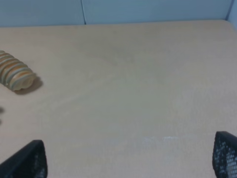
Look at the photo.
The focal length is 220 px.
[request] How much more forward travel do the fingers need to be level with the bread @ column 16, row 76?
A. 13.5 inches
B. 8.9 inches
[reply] A
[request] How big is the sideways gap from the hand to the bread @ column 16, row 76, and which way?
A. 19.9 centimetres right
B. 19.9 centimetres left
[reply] B
